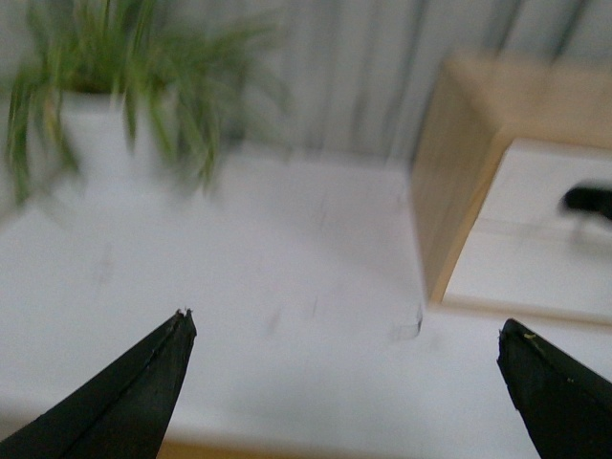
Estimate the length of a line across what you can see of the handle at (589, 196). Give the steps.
True size ~ 2.4 cm
Opposite edges: (586, 212), (593, 183)
Size in the image = sqrt((593 - 586)**2 + (212 - 183)**2) = 30 px
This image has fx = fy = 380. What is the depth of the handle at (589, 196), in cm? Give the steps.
Distance = focal length * true size / size in the image = 380 * 2.4 / 30 = 30.4 cm
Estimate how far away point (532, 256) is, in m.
0.362
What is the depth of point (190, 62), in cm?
55.5
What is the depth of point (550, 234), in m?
0.344
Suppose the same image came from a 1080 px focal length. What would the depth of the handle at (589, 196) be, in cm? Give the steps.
Distance = focal length * true size / size in the image = 1080 * 2.4 / 30 = 86.4 cm
